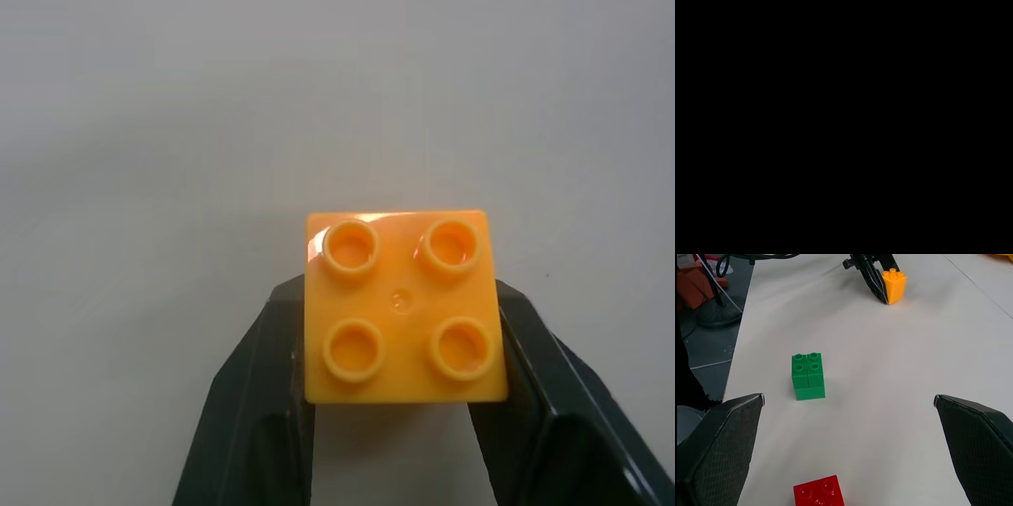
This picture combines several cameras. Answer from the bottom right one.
For my depth test, please say which of the spot at <998, 490> and the green cube at <810, 375> is the farther object.
the green cube at <810, 375>
For my depth test, please say which of the spot at <994, 489> and the spot at <782, 447> is the farther object.
the spot at <782, 447>
For my depth test, please say which of the spot at <850, 384> and the spot at <894, 263> is the farther object.
the spot at <894, 263>
Along the viewing direction, how far away is the spot at <807, 270> (cm)?
46.1 cm
What's the z-distance of the spot at <790, 296> from the camera (cm)?
40.2 cm
